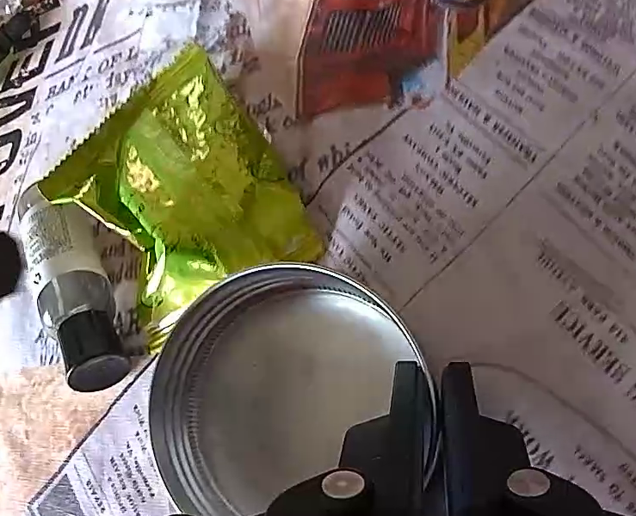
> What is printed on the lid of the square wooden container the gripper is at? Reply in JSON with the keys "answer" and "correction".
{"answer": null, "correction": "The container at the gripper is round and metal, not square and wooden, and no printed lid is visible on it."}
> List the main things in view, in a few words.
Metal tin, green wrapper, small bottle, newsprint-patterned cloth, gripper jaws
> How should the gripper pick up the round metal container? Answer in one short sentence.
Pinch its rim with one jaw inside and one outside, then lift it gently.
> From this vantage point, how far off is the black cap at (93, 353) (centimeters)? Reply in plain English.
Looking through the camera, the black cap at (93, 353) is about 15.1 centimetres away.
